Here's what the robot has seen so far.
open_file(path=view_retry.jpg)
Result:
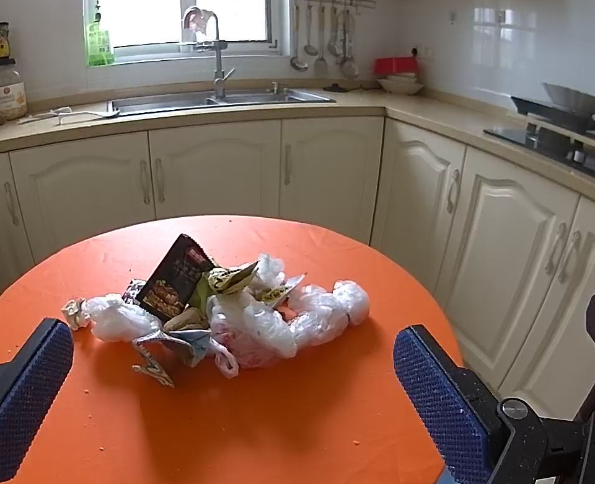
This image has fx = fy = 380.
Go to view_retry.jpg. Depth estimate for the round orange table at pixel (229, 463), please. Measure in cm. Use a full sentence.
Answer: The scene depth at the round orange table at pixel (229, 463) is 26.8cm.
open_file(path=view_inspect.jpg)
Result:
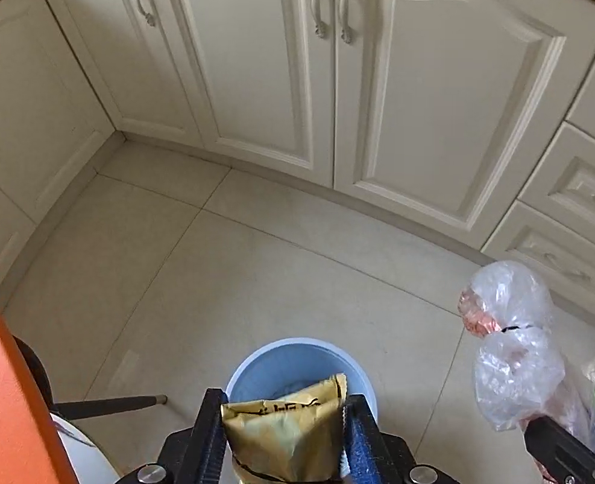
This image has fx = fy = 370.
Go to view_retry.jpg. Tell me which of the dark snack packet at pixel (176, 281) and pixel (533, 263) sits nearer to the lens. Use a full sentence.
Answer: Measured from the camera, the closer of the dark snack packet at pixel (176, 281) and pixel (533, 263) is the dark snack packet at pixel (176, 281).
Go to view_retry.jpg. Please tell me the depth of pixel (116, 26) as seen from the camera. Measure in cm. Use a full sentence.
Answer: Seen from the camera, pixel (116, 26) lies at a depth of 136.1cm.
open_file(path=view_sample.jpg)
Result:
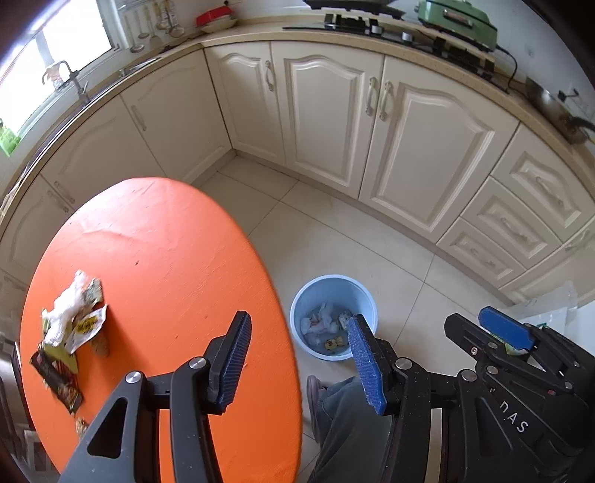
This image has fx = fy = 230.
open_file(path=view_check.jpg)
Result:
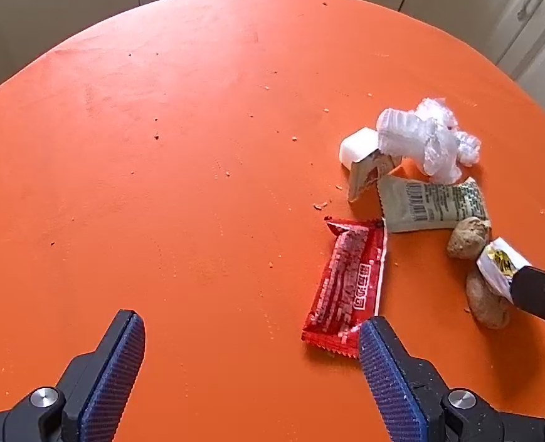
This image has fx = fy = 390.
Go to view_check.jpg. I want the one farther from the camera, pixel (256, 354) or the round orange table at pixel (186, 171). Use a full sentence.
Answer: Between pixel (256, 354) and the round orange table at pixel (186, 171), the greater distance from the camera belongs to the round orange table at pixel (186, 171).
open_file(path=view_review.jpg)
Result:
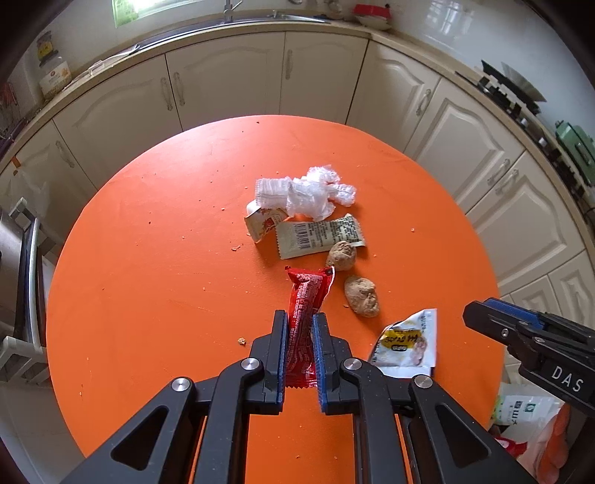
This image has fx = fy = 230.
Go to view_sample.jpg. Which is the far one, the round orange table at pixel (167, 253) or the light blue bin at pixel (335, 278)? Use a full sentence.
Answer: Between the round orange table at pixel (167, 253) and the light blue bin at pixel (335, 278), the one lying at greater depth is the light blue bin.
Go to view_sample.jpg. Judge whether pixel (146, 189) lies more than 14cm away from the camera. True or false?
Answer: true
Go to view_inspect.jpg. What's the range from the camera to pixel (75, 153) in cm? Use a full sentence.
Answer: The image puts pixel (75, 153) at a depth of 105.0cm.
